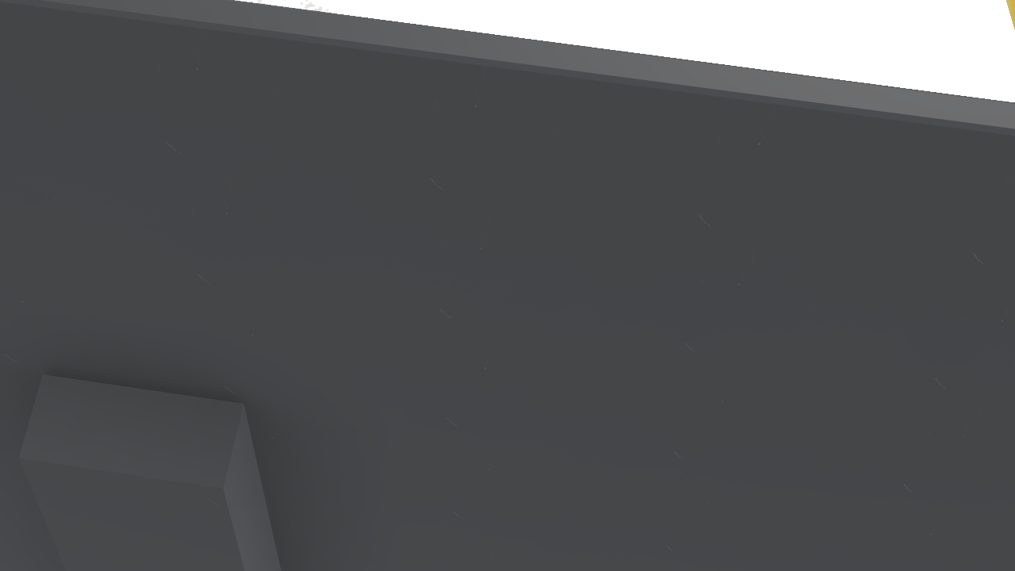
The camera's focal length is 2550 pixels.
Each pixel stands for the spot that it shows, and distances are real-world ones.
Give me the direct distance from pixel (74, 296) to pixel (318, 89).
roughly 13.1 centimeters
Can you tell how far pixel (74, 296) is from the camera?
roughly 64.1 centimeters
In this picture, how far from the camera is pixel (331, 507)?
roughly 73.1 centimeters
Which one is more distant from the lens: pixel (9, 562) or pixel (514, 161)?
pixel (9, 562)
Checking: how far is pixel (719, 18) from pixel (1009, 234)?
roughly 54.3 centimeters
Depth of pixel (719, 18) from the viewer?
roughly 107.6 centimeters
How far does pixel (318, 89) lie from the point of view of this shot?
roughly 53.9 centimeters
From the camera, how far is pixel (1009, 234)?
roughly 54.3 centimeters
